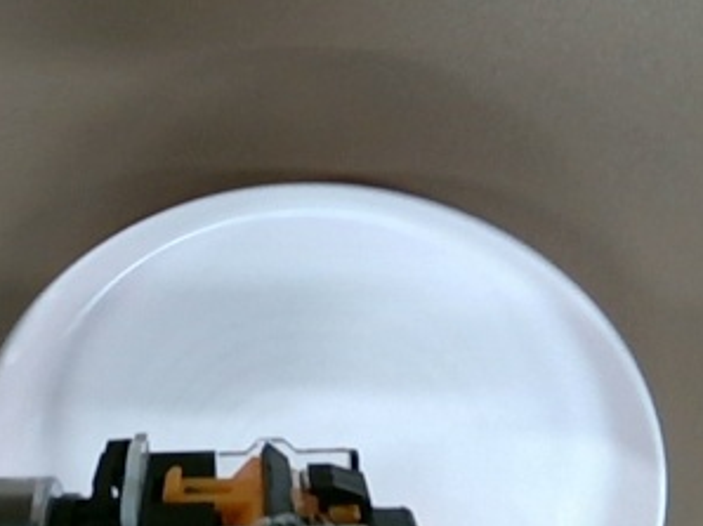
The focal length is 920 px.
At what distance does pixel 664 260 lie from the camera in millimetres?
246

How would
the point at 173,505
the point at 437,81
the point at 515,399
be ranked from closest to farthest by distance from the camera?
the point at 173,505 < the point at 437,81 < the point at 515,399

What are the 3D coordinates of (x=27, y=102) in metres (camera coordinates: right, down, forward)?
(-0.083, -0.041, 0.224)

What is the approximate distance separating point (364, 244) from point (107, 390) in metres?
0.08

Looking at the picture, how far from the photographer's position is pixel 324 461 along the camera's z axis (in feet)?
0.54

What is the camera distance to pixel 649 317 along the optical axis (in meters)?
0.25

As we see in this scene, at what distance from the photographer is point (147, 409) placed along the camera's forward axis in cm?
25.1

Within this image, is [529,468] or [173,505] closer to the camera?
[173,505]

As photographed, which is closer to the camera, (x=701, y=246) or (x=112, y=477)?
(x=112, y=477)

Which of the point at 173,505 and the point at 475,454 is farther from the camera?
the point at 475,454

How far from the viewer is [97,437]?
0.832ft

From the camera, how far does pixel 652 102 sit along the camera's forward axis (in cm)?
23.1

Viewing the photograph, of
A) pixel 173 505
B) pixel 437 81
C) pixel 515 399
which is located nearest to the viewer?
pixel 173 505

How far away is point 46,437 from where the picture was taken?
251 millimetres

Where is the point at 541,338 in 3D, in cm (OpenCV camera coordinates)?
(4.8, 1.9, 24.6)

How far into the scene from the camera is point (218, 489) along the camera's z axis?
0.15m

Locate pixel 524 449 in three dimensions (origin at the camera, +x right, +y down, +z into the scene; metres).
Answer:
(0.046, 0.050, 0.259)

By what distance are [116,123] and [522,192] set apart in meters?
0.10

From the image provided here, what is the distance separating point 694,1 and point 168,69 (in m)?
0.13

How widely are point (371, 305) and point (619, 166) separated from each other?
0.07m

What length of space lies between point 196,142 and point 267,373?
0.07 metres

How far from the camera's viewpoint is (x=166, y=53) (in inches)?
8.73

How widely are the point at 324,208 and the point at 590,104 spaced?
7.0 centimetres
